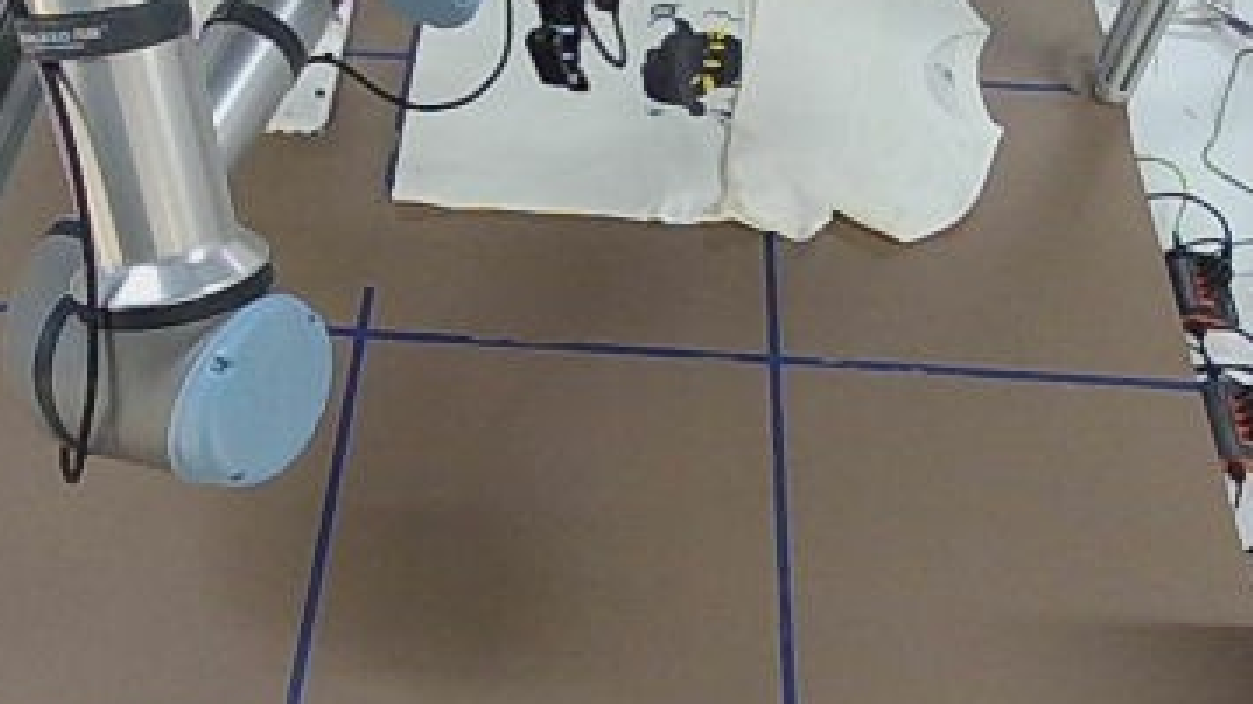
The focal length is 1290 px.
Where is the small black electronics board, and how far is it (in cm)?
(1202, 278), 137.3 cm
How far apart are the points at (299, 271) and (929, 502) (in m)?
0.64
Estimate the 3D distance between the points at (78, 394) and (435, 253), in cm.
58.1
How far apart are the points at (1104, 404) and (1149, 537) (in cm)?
14.0
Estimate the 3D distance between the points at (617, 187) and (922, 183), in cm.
32.2
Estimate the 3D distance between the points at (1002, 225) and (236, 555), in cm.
83.3
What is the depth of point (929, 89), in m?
1.44
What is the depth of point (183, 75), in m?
0.69
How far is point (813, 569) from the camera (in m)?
1.11
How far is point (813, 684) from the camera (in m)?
1.05
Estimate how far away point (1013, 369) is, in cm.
123.0
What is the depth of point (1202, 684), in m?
1.05
